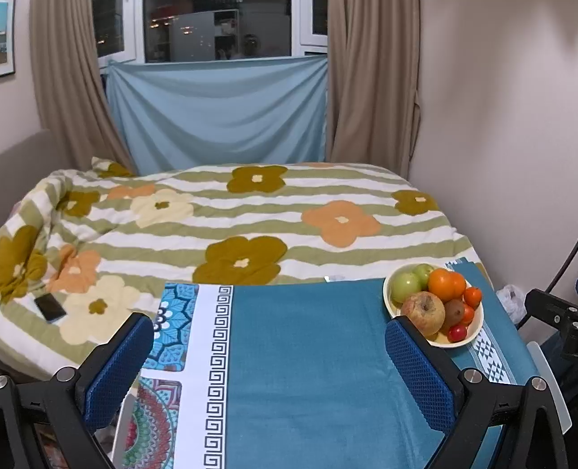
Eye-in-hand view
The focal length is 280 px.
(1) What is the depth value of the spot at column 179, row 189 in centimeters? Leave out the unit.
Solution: 115.2
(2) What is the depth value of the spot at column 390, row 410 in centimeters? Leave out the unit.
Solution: 29.5
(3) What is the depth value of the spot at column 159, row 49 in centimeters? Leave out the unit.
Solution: 119.6
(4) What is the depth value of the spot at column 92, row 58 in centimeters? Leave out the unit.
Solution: 97.6
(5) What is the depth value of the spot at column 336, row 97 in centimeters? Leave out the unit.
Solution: 139.8
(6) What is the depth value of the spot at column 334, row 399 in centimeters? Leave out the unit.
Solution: 31.5
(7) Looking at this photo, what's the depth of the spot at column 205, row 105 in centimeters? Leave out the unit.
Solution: 141.3
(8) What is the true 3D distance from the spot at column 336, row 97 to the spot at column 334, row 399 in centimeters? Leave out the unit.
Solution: 147.6
